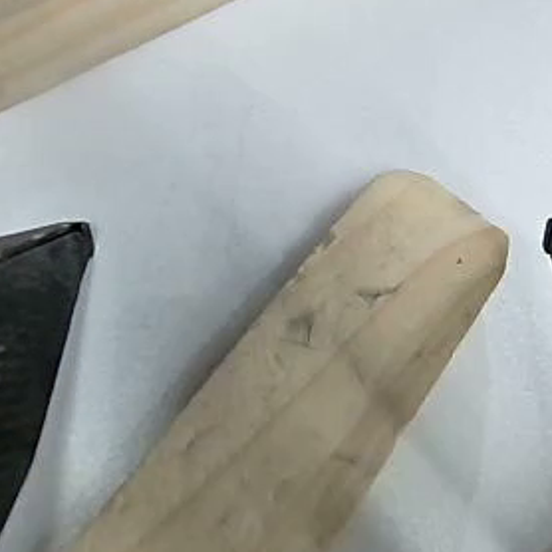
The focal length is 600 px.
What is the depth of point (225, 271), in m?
0.10
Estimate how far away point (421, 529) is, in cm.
9.2
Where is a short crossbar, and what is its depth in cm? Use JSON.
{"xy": [300, 378], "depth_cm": 8.5}
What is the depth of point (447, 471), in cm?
9.6
